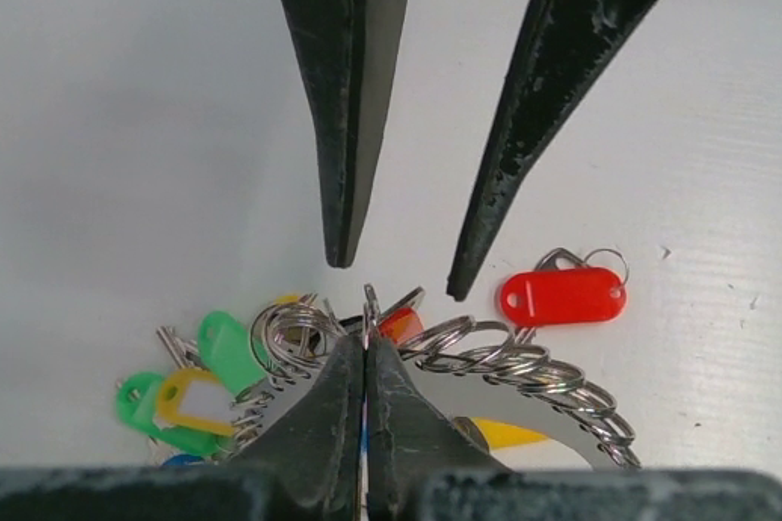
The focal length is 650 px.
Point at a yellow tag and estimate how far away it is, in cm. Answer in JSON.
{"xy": [193, 399], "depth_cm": 24.9}
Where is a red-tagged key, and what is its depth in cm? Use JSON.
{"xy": [550, 295], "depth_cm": 25.5}
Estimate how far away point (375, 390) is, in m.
0.110
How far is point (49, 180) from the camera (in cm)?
29.3
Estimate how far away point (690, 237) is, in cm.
26.5
